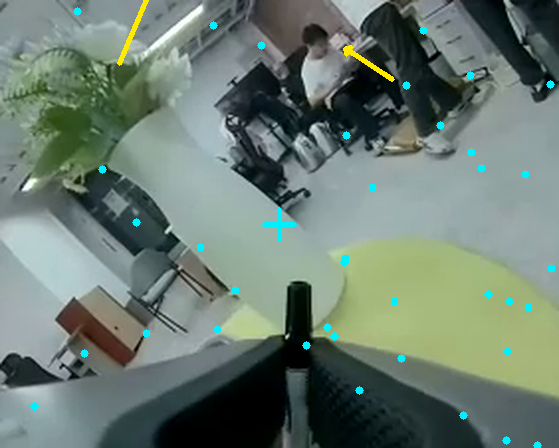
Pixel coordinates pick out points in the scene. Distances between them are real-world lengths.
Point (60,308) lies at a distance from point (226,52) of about 4.44 m.
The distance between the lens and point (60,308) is 3.11 m.
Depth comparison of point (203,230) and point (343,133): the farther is point (343,133).
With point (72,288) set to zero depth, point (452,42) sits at -1.64 m.
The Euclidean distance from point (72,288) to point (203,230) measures 4.19 m.
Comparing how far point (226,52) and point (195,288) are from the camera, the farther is point (226,52).
